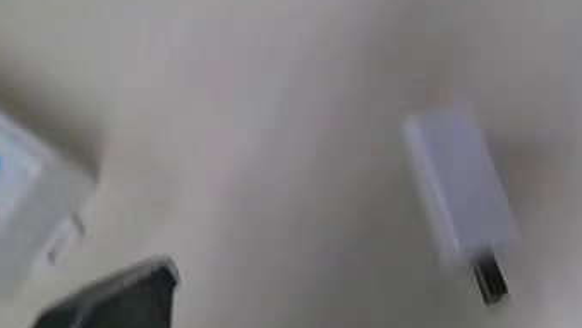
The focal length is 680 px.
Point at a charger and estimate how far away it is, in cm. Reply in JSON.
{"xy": [459, 200], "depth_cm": 22.3}
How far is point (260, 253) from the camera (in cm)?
22.3
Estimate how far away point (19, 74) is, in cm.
24.1
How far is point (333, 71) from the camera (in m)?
0.241
